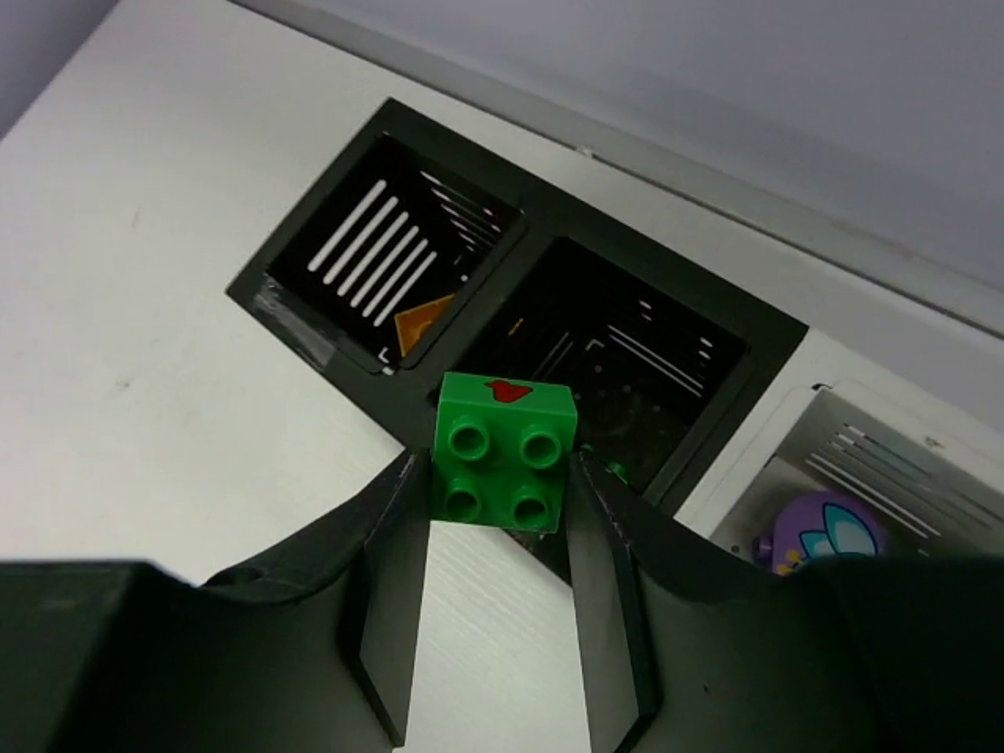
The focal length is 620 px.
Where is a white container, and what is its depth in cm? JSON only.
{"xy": [926, 447], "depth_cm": 16.7}
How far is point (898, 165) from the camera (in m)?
0.284
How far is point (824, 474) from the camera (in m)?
0.243
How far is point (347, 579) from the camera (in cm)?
7.3
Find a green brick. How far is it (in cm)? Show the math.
Location: (504, 452)
Edges: (492, 526), (511, 380)
Size in pixels = √((511 − 492)² + (526 − 380)²) = 147 px
Actual size ≈ 3.5 cm
Depth = focal length × actual size / size in pixels = 620 × 3.5 / 147 = 14.8 cm
